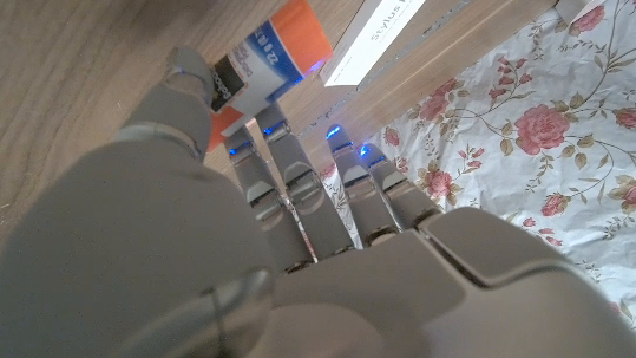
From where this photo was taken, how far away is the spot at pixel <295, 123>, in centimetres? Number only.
38.8
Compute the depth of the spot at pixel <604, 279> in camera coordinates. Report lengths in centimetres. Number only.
41.8
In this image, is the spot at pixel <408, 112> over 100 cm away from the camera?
no
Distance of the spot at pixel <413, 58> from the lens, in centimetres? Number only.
39.3
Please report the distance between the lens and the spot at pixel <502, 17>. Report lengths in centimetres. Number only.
41.7
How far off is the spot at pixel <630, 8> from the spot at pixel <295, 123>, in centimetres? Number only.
60.6
